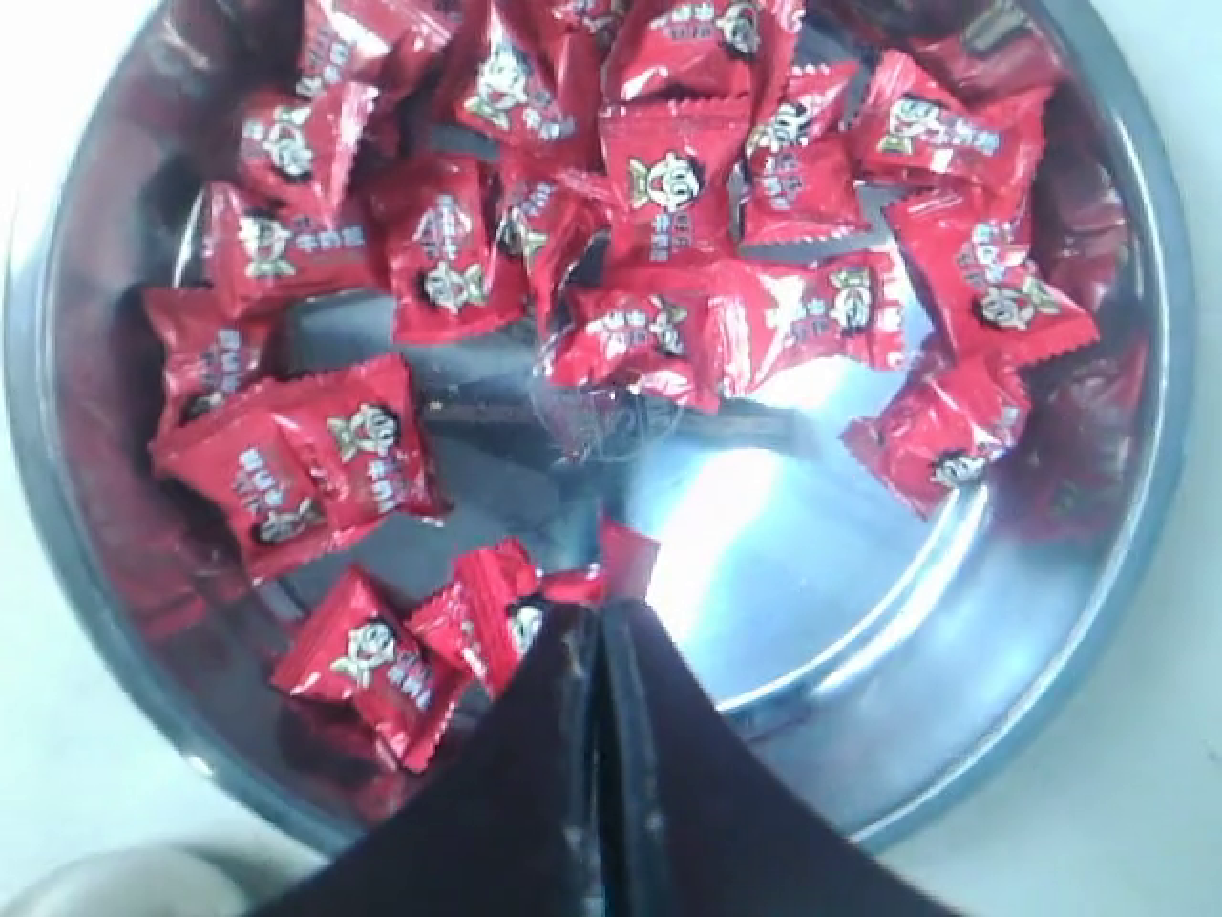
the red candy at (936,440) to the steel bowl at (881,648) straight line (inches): 2
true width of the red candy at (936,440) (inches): 1
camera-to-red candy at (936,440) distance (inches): 8
